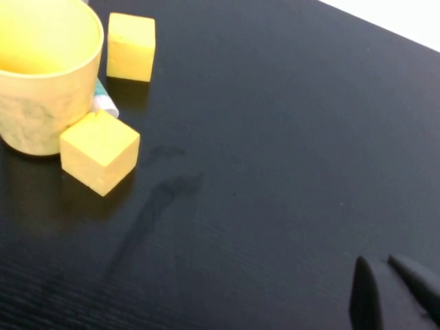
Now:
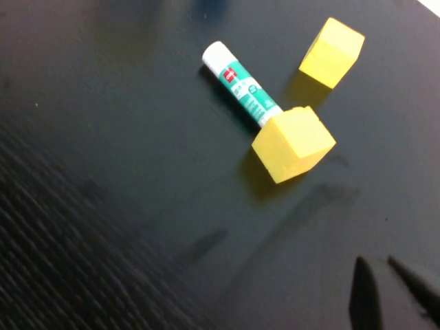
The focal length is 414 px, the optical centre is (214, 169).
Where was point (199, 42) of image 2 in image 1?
out of view
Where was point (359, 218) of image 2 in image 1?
[207, 202]
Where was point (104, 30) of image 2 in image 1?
out of view
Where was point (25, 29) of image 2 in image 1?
out of view
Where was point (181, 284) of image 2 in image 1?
out of view
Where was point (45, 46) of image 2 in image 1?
out of view
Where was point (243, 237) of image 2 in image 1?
[84, 275]
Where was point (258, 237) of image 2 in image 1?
[102, 268]
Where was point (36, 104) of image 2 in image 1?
out of view
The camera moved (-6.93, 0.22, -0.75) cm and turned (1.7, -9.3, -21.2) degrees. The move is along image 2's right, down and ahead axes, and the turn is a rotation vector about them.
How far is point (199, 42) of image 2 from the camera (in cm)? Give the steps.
Match in image 1: out of view, so can't triangulate
Estimated depth ≈ 32.0 cm
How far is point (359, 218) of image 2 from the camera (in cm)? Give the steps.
Match in image 1: (207, 202)
Lens distortion: small
Without the rotation = (207, 202) rotated by (-1.7, 9.3, 21.2) degrees = (259, 222)
Parallax in x = 259 - 359 = -100 px
Pixels from centre = 259 - 214 = 45 px
Depth = (focal length × move right - pixels from centre × move ahead) / parallax = (414 × (-6.93) - 45 × (-0.75)) / (-100) = (-2869.02 - (-33.75)) / (-100) = -2835.27 / (-100) = 28.4 cm
